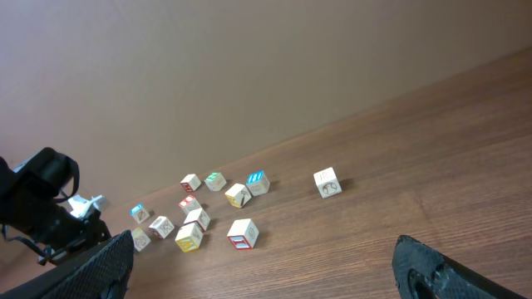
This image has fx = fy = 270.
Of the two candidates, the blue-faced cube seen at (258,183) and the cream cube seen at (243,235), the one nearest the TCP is the cream cube.
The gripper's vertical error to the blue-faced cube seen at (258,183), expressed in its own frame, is 7 inches down.
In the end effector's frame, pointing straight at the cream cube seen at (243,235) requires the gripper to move down.
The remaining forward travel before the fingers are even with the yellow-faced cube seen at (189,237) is 10 inches.
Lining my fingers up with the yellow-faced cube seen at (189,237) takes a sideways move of 5 inches to the left.
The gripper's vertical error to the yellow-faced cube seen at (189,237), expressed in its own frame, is 9 inches down.
